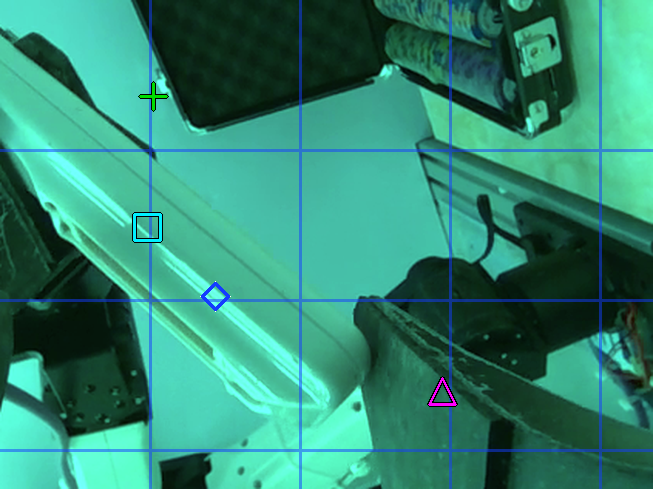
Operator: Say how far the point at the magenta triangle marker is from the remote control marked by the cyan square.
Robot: Around 6.4 centimetres, point to point.
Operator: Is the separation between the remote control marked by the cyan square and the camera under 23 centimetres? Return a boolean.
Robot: true
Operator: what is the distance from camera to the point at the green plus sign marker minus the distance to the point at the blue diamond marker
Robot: By about 54.8 centimetres.
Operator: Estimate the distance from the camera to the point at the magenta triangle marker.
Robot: Roughly 10.2 centimetres from the viewpoint.
